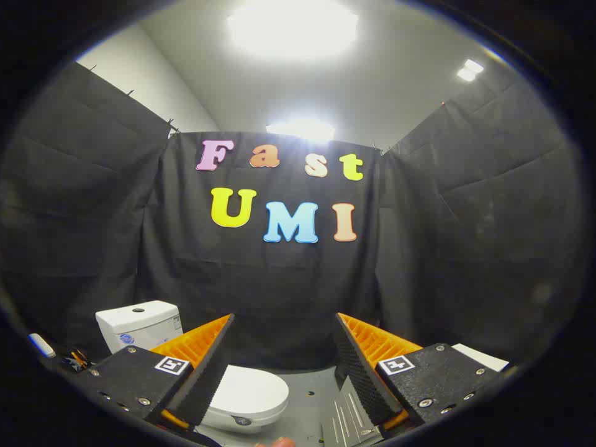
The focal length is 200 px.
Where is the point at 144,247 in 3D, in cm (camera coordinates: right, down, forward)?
(-104.3, 18.3, 105.5)

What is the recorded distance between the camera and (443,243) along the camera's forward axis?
75.3cm

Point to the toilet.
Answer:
[250,392]

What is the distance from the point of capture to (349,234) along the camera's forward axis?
1.266m

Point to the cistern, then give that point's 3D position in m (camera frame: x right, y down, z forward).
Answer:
(139, 326), at (-0.501, 0.376, 0.394)

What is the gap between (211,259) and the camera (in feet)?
3.831

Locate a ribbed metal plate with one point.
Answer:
(351, 416)

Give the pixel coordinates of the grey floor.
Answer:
[316, 397]

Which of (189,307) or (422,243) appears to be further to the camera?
(189,307)

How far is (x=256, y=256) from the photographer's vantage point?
3.972ft

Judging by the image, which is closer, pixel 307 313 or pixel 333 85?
pixel 307 313

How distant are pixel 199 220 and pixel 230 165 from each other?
495mm

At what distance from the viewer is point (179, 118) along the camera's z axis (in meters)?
1.535

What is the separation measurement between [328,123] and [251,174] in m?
1.805

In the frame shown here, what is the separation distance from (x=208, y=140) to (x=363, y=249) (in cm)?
143.0

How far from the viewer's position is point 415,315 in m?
0.806

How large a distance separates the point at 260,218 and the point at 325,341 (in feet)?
3.532

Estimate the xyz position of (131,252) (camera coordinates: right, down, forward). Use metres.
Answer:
(-1.117, 0.219, 0.978)

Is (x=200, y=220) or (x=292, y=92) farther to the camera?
(x=292, y=92)

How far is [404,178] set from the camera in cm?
110.6

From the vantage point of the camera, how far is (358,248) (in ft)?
4.063
